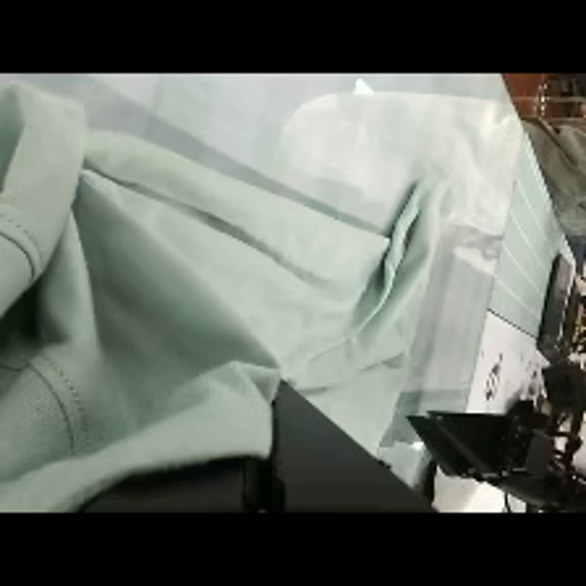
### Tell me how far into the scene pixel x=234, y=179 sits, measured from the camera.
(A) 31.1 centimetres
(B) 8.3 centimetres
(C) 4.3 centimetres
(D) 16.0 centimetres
(A)

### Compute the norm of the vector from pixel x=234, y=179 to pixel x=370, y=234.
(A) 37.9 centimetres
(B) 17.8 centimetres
(B)

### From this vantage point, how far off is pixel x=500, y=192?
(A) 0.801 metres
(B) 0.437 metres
(A)

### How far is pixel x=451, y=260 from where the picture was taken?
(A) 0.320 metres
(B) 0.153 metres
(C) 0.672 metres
(C)

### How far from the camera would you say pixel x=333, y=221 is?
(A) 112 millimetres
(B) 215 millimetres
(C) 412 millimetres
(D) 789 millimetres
(C)

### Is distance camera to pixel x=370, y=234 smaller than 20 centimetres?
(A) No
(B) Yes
(A)

